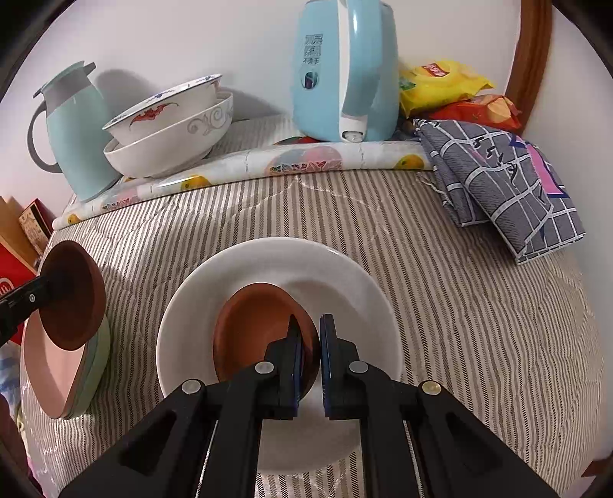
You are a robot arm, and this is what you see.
The point at column 246, row 389 is how far from the camera?
1. 0.125 m
2. 0.065 m
Answer: 2
How far into the scene is the point at column 255, row 162, counting from the camera?
1. 0.376 m
2. 0.618 m
3. 0.229 m
4. 0.140 m
Answer: 3
What depth does the camera see the point at column 356, row 318 at?
1. 0.027 m
2. 0.125 m
3. 0.269 m
4. 0.058 m
Answer: 2
What's the as-the-crow-flies distance from the point at column 131, row 143 to the point at column 246, row 389?
1. 0.288 m
2. 0.624 m
Answer: 1
Could you check if the point at column 141, row 153 is closer to the camera than 0.1 m?
1. Yes
2. No
Answer: 2
Am I right that the point at column 414, row 291 is closer to the camera than the point at column 115, row 243, or not?
1. No
2. Yes
Answer: 2
How distant is the point at column 115, row 243 from the point at column 356, row 318?
1. 0.059 m
2. 0.027 m
3. 0.128 m
4. 0.278 m
Answer: 4
